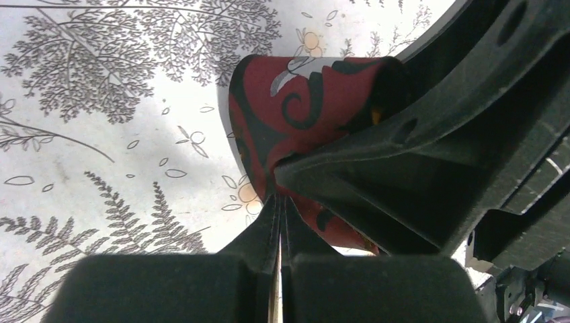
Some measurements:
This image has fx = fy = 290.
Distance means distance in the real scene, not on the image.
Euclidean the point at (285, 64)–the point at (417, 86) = 55 mm.
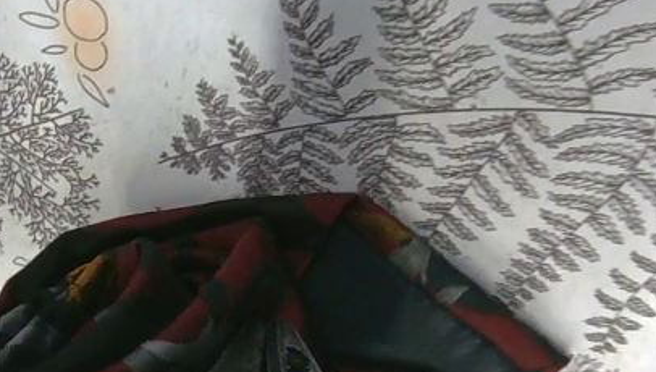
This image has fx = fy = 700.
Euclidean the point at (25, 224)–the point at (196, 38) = 69 mm.
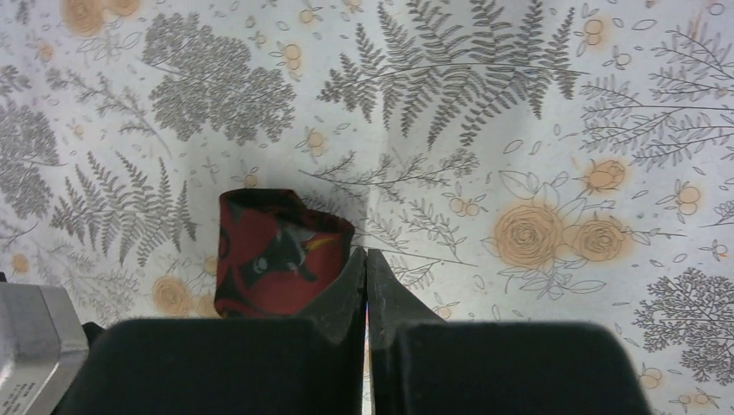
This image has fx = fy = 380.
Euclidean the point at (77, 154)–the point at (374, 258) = 317 mm.
